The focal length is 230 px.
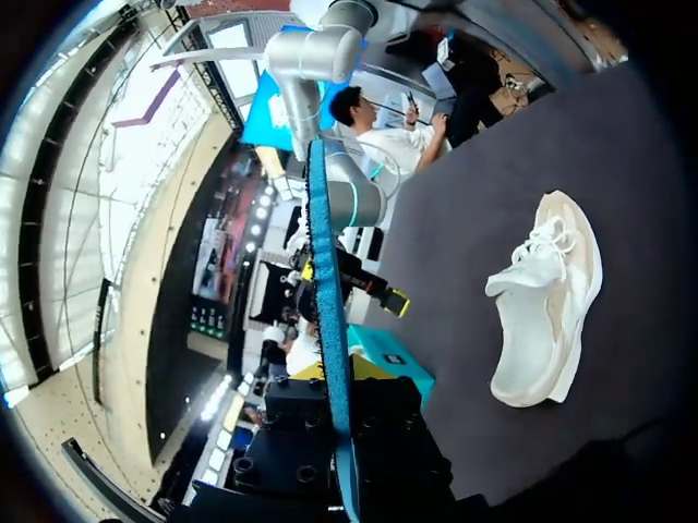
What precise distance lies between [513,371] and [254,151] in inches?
273.11

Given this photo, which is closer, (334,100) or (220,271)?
(334,100)

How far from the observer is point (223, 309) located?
5806mm

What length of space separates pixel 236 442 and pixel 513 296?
6.61m

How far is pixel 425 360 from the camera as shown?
51.9 cm

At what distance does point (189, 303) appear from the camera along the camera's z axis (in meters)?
5.45

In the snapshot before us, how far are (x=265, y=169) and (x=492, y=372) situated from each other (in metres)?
6.60

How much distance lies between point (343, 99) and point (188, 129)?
5.20m

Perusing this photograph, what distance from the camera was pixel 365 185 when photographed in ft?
1.52

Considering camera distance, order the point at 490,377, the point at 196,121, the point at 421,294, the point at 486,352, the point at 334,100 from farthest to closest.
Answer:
1. the point at 196,121
2. the point at 334,100
3. the point at 421,294
4. the point at 486,352
5. the point at 490,377

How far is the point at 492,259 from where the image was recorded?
386 millimetres

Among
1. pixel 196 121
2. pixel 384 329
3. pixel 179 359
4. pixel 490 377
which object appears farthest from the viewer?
pixel 179 359

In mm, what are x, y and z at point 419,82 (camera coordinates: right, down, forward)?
(558, -1414, 1279)

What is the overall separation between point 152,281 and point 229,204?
117.59 inches

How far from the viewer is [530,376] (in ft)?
0.55

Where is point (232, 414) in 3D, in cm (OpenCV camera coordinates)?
(-305.8, 398.4, 473.6)

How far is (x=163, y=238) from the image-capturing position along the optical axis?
14.294 ft

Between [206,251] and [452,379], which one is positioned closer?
[452,379]

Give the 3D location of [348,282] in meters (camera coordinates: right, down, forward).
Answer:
(0.003, 0.022, 0.316)

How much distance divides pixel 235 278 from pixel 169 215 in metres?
2.53

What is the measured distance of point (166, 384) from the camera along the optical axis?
447.4cm

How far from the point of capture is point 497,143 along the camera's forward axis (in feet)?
1.31

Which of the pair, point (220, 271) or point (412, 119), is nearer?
point (412, 119)
